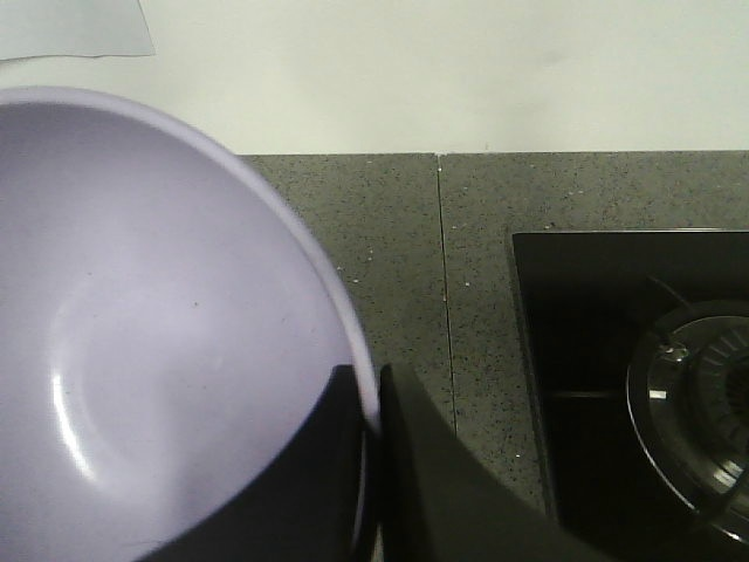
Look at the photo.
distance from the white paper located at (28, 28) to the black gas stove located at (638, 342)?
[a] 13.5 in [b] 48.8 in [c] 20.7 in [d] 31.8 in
[c]
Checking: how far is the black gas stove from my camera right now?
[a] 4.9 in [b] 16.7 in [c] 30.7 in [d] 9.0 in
[b]
